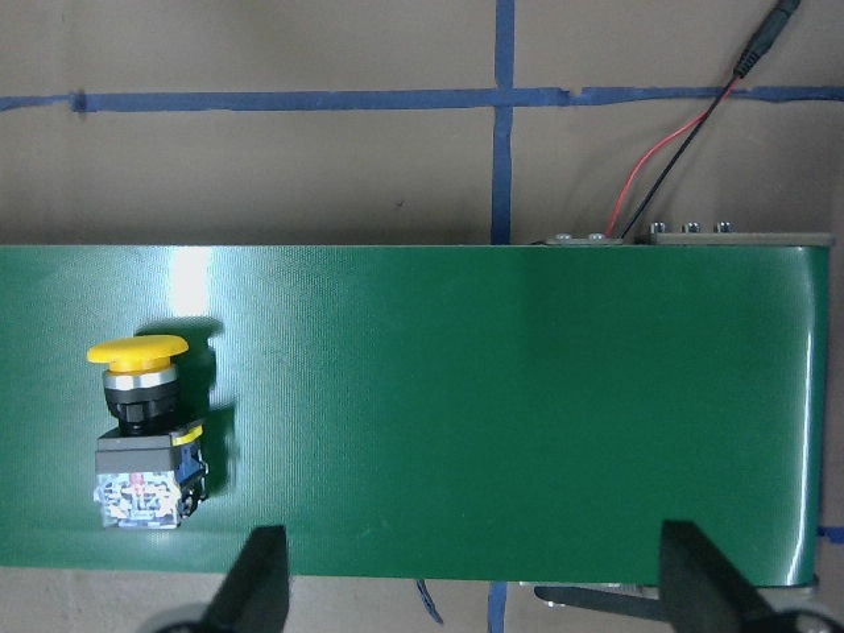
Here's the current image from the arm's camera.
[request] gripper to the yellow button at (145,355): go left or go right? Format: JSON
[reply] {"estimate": "left"}
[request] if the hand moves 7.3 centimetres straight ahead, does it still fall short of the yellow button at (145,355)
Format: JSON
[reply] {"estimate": true}
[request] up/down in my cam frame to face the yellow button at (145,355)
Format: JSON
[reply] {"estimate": "up"}
